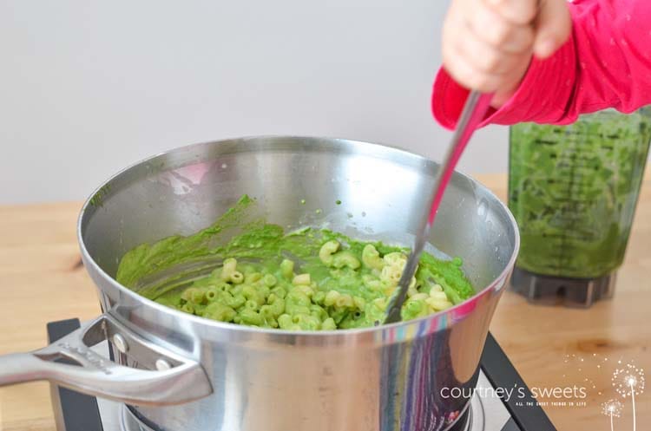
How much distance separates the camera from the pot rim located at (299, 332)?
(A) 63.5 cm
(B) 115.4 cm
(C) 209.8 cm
(A)

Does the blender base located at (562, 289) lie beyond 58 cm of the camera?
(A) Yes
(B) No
(A)

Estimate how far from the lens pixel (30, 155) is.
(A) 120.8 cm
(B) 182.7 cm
(A)

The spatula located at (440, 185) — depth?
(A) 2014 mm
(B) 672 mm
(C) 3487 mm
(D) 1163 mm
(B)

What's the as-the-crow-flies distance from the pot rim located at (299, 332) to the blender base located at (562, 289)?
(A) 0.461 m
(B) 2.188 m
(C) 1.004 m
(A)

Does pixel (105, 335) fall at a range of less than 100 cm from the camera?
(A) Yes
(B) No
(A)

